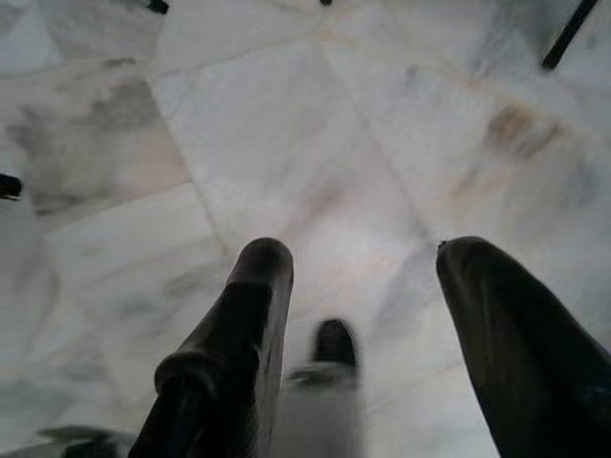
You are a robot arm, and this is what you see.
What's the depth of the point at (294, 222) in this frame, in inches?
Its depth is about 26 inches.

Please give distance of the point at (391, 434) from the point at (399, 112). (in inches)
21 inches or so.

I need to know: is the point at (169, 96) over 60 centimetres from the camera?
Yes.

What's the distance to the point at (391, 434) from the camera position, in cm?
That's 59 centimetres.

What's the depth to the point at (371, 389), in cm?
The depth is 60 centimetres.

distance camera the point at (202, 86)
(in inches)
It's 29 inches away.

